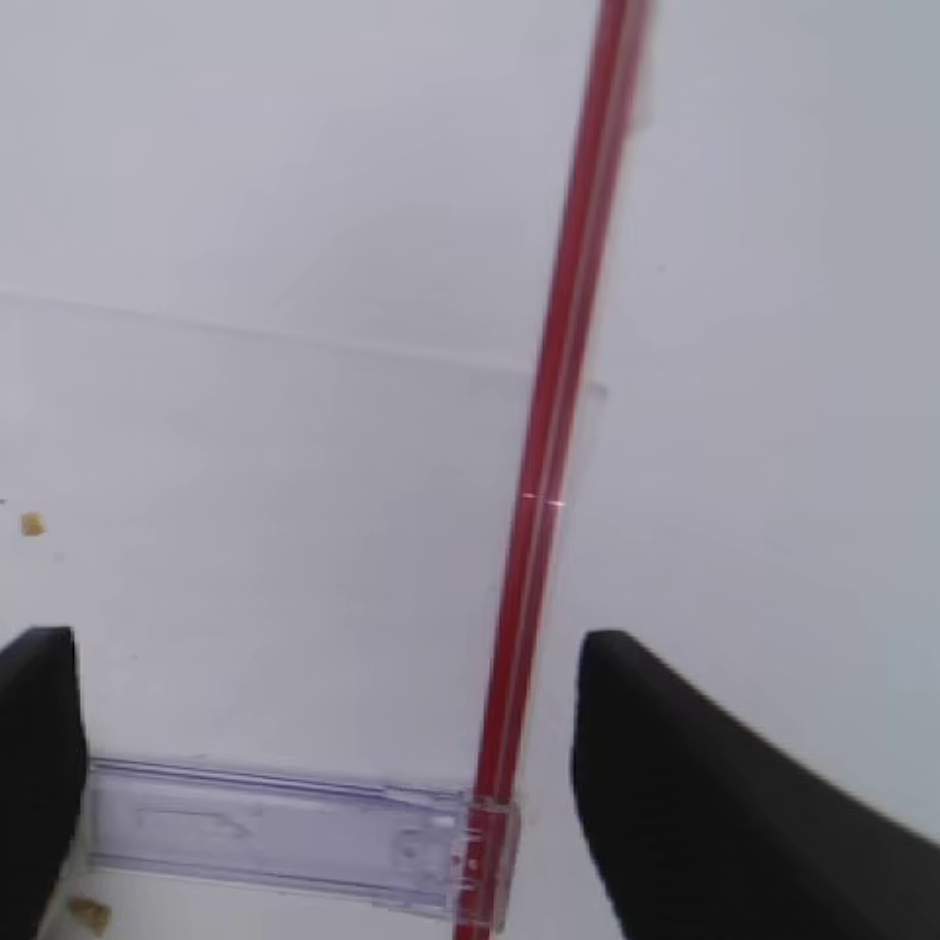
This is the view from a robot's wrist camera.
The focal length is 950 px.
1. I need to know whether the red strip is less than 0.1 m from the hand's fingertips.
no
